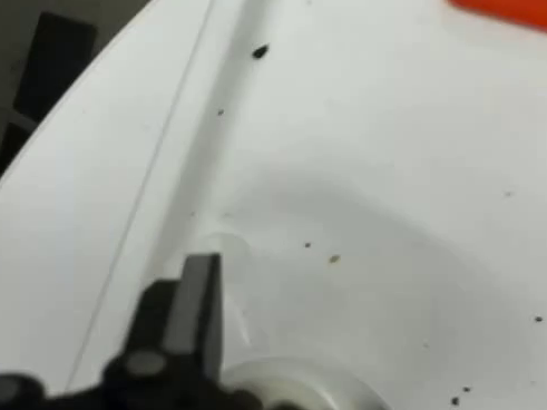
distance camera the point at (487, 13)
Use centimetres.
32.6 centimetres
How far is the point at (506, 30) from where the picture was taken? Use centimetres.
33.3 centimetres
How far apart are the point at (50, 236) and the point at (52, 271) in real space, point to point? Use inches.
0.5 inches
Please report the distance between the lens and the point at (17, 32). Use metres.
1.090 metres
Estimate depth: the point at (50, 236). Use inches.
12.9 inches
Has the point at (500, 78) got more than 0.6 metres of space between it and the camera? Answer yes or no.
no
